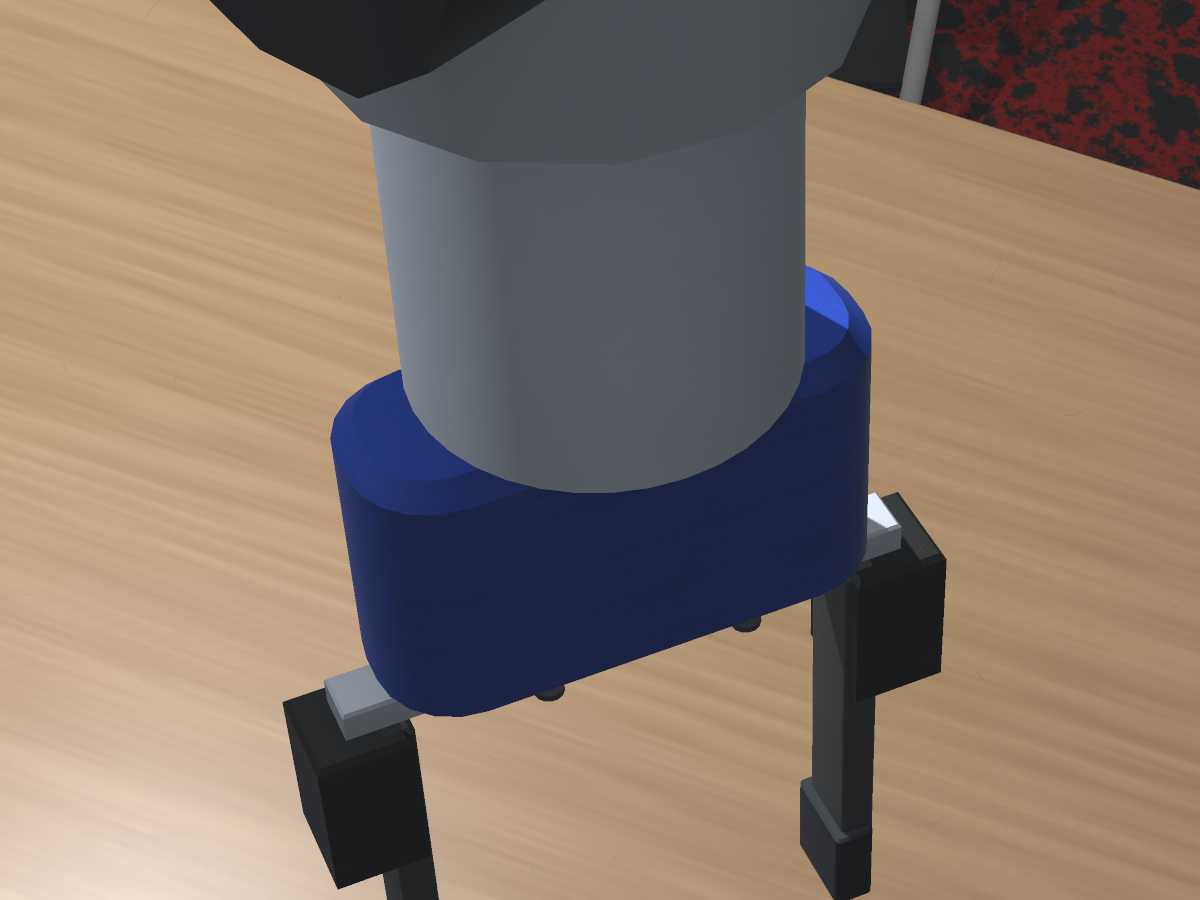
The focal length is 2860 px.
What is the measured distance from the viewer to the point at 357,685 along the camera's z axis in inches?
17.73

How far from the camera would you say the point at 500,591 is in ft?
1.39

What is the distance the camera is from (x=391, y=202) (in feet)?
1.27

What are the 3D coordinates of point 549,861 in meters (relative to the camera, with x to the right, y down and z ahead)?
(-0.015, 0.119, 0.824)

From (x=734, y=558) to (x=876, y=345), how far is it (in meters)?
0.49

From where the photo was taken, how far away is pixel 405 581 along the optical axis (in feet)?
1.38

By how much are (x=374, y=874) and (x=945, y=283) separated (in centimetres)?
50.8

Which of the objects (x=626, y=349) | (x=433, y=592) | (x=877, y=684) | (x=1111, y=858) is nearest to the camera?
(x=626, y=349)

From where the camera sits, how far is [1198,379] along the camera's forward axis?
36.17 inches

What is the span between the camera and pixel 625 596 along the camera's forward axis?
436 mm

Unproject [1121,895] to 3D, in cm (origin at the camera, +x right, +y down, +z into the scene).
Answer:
(15.0, 12.8, 82.4)

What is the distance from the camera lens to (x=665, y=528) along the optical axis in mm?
430

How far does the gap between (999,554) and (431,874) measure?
0.43 m

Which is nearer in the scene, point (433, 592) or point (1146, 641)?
point (433, 592)

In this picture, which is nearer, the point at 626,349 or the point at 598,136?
the point at 598,136

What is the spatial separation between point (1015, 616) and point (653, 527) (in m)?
0.46

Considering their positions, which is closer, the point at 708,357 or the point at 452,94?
the point at 452,94

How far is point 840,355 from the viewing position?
426 mm

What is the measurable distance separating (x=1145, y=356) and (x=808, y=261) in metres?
0.11

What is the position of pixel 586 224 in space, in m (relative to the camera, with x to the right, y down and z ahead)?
(-0.002, -0.029, 0.368)

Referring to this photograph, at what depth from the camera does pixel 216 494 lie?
88.6 cm

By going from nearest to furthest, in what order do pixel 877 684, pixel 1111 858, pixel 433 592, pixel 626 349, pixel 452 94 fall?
pixel 452 94 → pixel 626 349 → pixel 433 592 → pixel 877 684 → pixel 1111 858

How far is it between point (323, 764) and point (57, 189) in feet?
1.76
